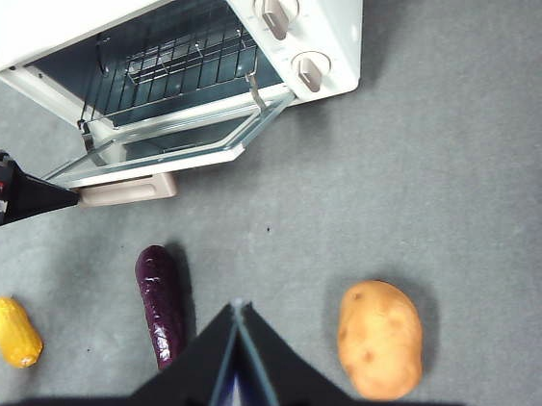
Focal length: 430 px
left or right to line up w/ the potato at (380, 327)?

The answer is right.

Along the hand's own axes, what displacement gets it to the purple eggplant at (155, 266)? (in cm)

It's 9.8cm to the left, 14.7cm down and 33.3cm forward.

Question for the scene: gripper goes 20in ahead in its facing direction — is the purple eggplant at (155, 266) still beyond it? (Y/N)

N

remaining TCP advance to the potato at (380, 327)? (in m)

The potato at (380, 327) is 0.164m ahead.

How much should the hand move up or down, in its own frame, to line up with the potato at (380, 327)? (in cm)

The up/down offset of the potato at (380, 327) from the tool axis, in the gripper's own frame, is 11.6cm down.

